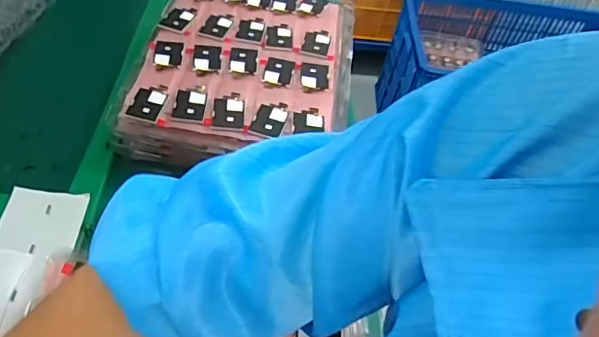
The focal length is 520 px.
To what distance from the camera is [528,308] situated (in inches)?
7.46

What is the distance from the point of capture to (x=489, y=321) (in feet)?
0.635

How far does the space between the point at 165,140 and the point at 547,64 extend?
0.409 metres

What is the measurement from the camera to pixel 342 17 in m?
0.737

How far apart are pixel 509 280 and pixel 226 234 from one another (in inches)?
5.07

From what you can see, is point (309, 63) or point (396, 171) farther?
point (309, 63)

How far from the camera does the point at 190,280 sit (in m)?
0.259

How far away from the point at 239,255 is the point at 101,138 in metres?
0.345

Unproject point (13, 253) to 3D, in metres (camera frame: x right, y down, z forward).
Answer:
(-0.268, 0.080, 0.452)

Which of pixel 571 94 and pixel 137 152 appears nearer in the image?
pixel 571 94

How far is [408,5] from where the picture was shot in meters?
1.595

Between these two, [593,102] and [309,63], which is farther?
[309,63]

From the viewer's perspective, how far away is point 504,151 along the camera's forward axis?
0.205 m

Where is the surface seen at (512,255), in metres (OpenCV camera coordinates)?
(0.076, 0.032, 0.200)

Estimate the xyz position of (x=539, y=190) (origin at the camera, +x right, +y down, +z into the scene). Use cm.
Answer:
(8.3, 0.8, 19.4)

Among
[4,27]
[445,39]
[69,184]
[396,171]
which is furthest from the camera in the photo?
[445,39]

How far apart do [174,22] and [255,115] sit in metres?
0.194

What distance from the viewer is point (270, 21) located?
68.5cm

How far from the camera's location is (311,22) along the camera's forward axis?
2.284ft

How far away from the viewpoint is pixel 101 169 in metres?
0.535

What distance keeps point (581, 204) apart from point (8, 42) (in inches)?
26.07

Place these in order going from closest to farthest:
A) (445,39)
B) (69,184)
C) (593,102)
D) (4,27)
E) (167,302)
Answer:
1. (593,102)
2. (167,302)
3. (69,184)
4. (4,27)
5. (445,39)
